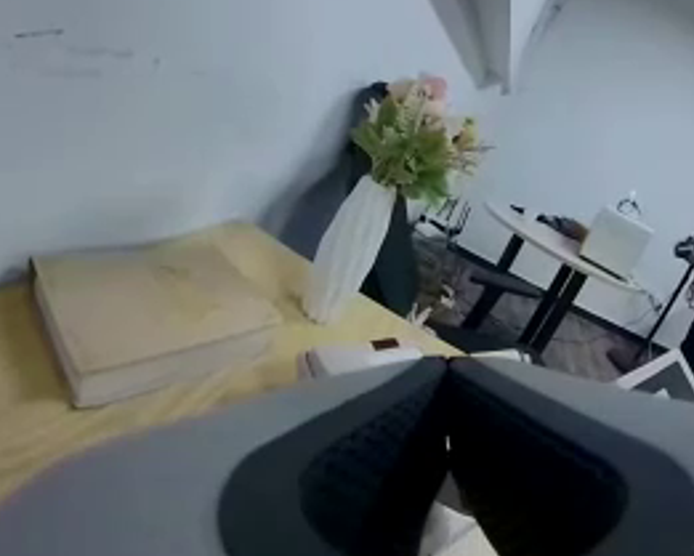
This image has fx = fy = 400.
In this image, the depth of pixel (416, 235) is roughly 263.7 cm.
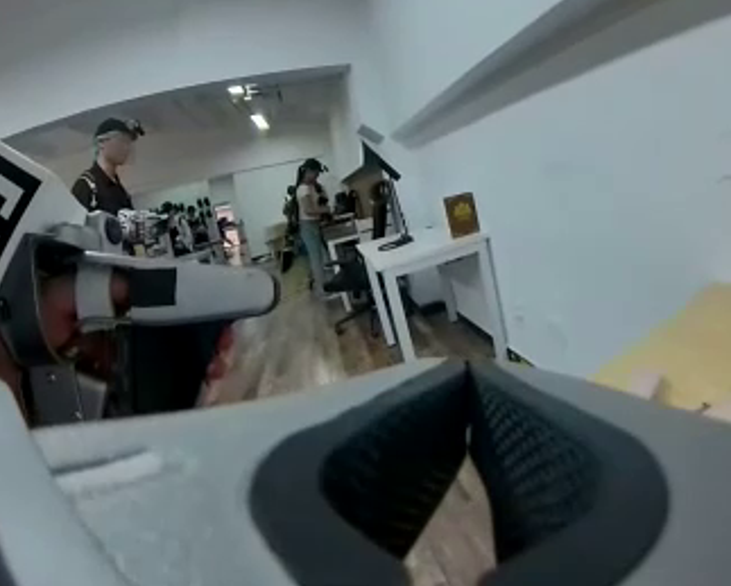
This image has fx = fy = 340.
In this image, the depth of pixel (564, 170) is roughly 94.5 cm.
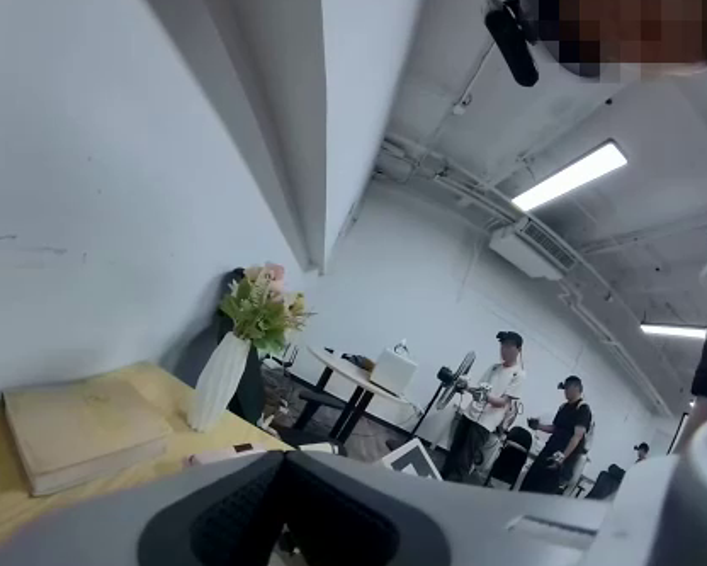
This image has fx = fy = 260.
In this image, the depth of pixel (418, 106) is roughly 234.3 cm.
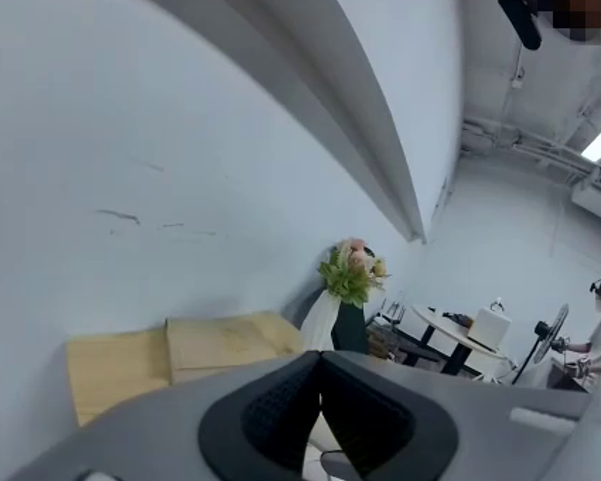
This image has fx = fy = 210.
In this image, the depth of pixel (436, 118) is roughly 99.8 cm.
